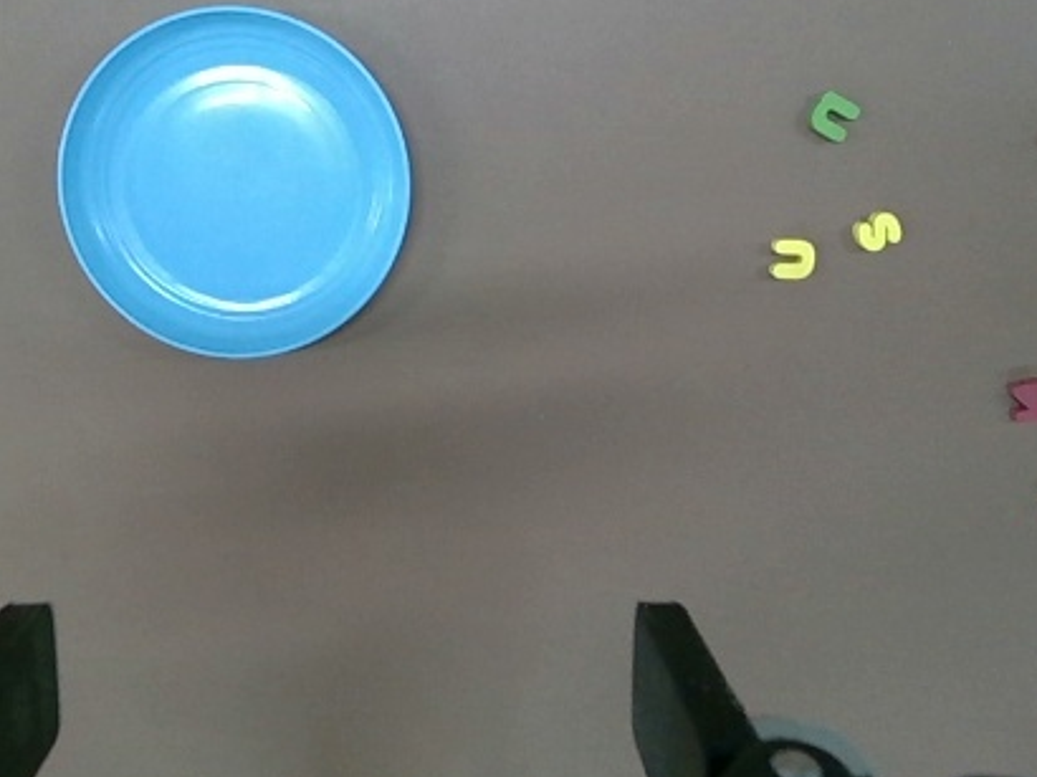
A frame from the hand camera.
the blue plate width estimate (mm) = 198
